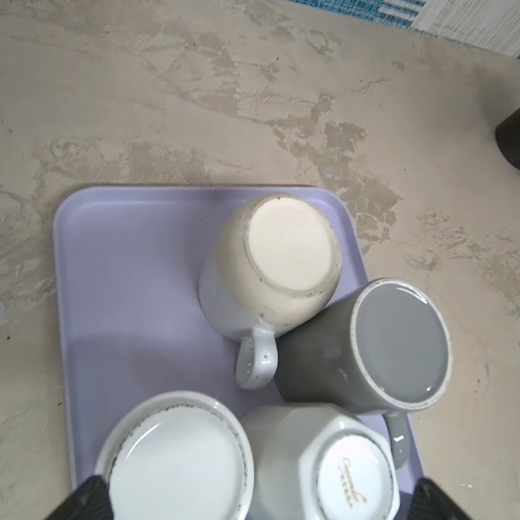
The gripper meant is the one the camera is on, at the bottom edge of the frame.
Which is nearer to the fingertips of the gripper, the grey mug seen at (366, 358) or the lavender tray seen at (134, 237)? grey mug
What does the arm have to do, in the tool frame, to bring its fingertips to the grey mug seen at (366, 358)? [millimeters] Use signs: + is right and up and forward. (60, -32, 103)
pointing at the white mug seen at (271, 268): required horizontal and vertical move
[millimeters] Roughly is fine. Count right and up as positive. (7, 4)
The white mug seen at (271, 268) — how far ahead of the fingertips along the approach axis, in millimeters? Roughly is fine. 140
